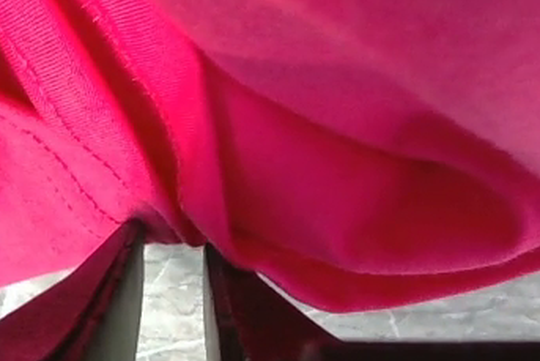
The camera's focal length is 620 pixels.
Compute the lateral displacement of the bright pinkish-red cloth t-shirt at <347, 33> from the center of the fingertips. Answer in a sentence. The TCP must translate sideways to align with the bright pinkish-red cloth t-shirt at <347, 33>, by 0.029 meters to the right.
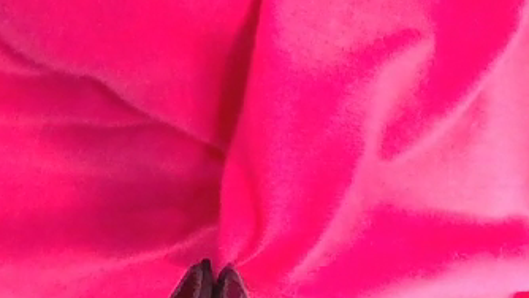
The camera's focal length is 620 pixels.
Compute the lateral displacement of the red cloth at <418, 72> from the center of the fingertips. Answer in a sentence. The TCP must translate sideways to align with the red cloth at <418, 72>, by 0.045 meters to the right.
